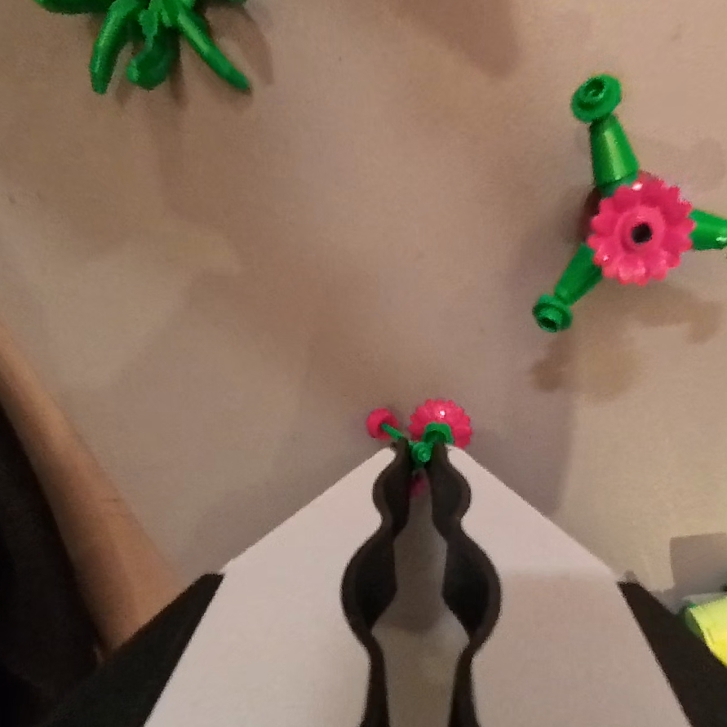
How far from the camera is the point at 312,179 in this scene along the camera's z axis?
0.500 feet

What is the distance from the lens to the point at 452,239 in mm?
148

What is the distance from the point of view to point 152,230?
165 mm

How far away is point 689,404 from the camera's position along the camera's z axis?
0.143 metres

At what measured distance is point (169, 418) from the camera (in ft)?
0.586

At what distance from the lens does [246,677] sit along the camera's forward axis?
2.88 inches

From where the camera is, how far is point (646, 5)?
0.421 ft
